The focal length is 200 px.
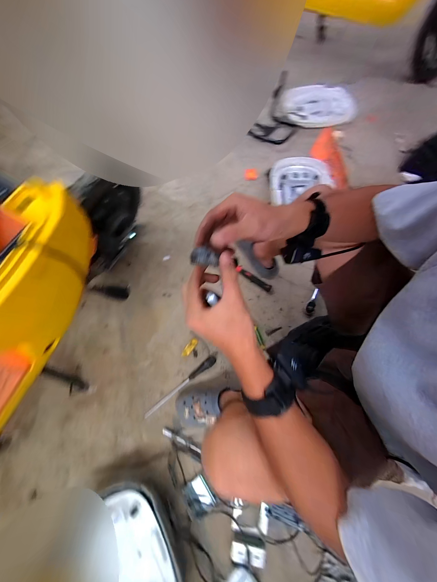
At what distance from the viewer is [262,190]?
0.975 metres

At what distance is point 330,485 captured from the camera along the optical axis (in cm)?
22.5

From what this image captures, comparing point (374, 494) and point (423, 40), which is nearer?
point (374, 494)

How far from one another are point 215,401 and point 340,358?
1.269 feet

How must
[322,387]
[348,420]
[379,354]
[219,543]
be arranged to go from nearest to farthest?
[379,354]
[348,420]
[322,387]
[219,543]

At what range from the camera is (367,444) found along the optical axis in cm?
32.6

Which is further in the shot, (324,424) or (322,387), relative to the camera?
(322,387)

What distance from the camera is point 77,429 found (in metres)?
0.683

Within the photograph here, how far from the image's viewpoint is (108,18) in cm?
78.6

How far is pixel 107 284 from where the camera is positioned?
2.522 feet

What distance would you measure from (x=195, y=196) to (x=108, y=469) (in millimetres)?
1076

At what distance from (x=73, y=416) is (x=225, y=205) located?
0.850m

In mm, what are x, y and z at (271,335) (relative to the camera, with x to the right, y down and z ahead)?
(195, 167, 762)

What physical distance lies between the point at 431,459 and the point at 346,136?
133.7 centimetres

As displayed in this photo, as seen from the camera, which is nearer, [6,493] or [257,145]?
[6,493]

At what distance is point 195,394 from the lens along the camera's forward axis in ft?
2.180

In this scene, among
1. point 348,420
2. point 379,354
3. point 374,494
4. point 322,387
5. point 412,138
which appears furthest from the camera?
point 412,138

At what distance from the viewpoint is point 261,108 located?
112.0 cm

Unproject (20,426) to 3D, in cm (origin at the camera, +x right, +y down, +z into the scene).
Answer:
(-65.1, 44.5, 67.2)

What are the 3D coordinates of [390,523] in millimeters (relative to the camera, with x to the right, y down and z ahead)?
(156, 211, 186)

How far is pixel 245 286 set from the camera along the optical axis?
810 millimetres

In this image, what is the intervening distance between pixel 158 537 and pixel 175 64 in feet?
5.783

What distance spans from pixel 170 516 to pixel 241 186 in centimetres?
121.1
